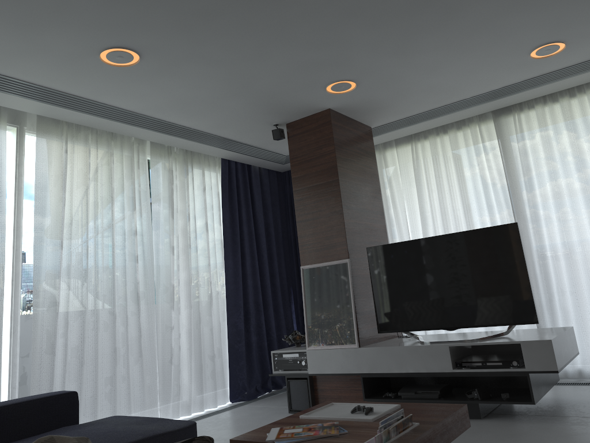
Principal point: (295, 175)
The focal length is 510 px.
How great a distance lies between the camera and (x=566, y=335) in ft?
12.0

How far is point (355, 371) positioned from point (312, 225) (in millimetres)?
1248

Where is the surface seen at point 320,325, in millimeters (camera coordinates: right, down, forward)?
(215, 1251, 4277)

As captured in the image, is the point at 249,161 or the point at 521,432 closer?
the point at 521,432

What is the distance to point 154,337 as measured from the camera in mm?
4514

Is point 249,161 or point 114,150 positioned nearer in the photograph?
point 114,150

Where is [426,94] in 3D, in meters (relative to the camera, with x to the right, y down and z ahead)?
(1.16, -0.72, 4.50)

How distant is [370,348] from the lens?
3953 mm

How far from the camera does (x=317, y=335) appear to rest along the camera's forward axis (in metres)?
4.28

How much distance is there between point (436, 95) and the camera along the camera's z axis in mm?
4536

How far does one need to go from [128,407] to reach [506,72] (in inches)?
163

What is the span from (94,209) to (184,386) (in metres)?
1.82

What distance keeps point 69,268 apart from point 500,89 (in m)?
3.96

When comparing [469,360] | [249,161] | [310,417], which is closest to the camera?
[310,417]

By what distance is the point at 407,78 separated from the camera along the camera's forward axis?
411cm

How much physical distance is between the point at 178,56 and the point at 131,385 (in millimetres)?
2752

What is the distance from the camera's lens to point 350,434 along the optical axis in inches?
83.5

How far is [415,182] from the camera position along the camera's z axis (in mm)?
5534

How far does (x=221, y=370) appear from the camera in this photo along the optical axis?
16.6ft

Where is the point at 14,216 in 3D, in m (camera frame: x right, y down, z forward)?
(-2.15, 0.31, 3.91)

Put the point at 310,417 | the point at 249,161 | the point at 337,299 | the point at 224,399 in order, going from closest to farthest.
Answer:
the point at 310,417
the point at 337,299
the point at 224,399
the point at 249,161

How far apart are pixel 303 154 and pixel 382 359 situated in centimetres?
188
